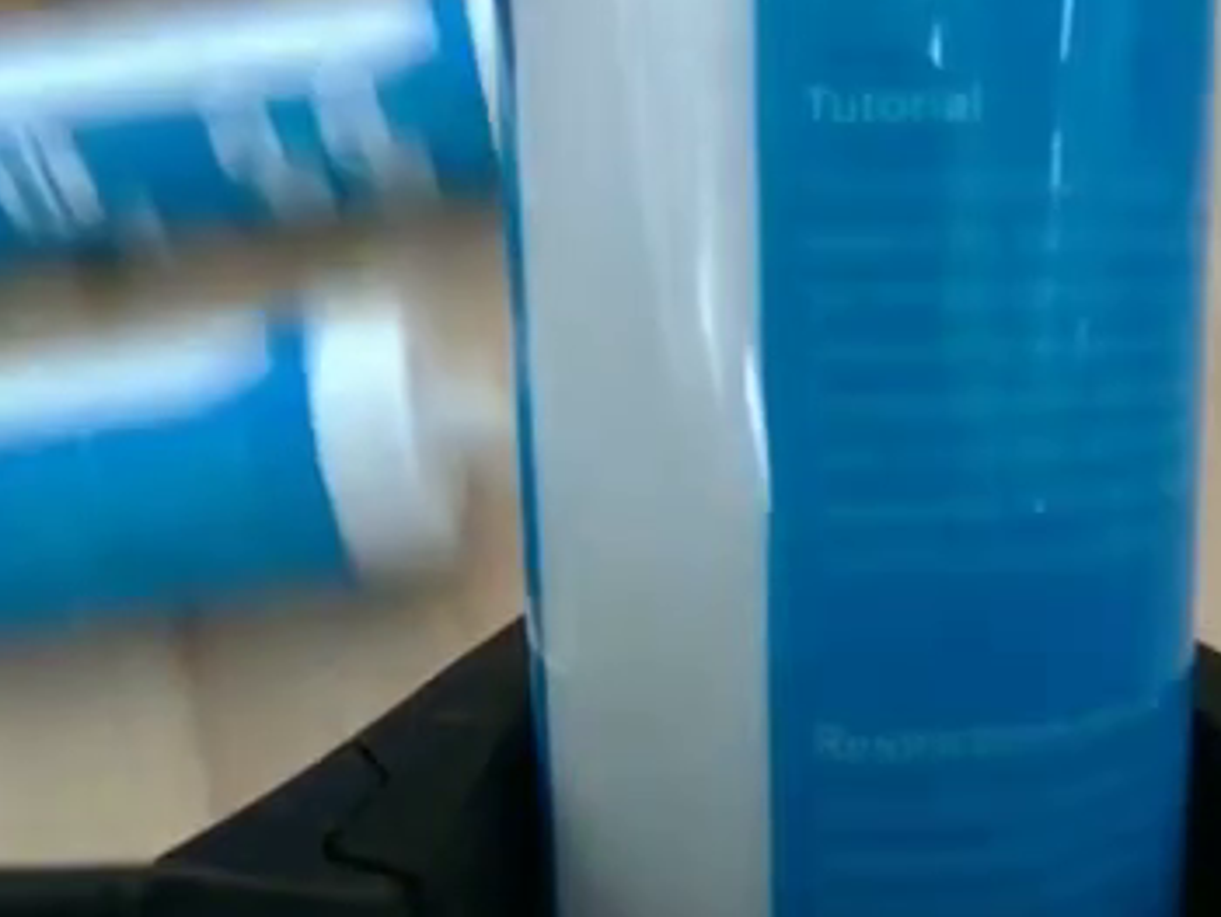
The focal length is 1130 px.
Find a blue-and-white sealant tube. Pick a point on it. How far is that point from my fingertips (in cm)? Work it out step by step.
Where the fingertips would meet: pixel (827, 642), depth ≈ 10.9 cm
Blue-and-white sealant tube: pixel (863, 12), depth ≈ 5.9 cm
Forward = object depth - fingertip depth = 5.9 - 10.9 = -5.0 cm
Right of the fingertips ≈ -0.3 cm
Down from the fingertips ≈ -4.2 cm
Total distance = √(forward² + right² + down²) = √((-5.0)² + (-0.3)² + (-4.2)²) = 6.5 cm
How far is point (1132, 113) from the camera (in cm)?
6.3
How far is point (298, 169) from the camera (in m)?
0.251
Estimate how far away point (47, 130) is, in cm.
23.9
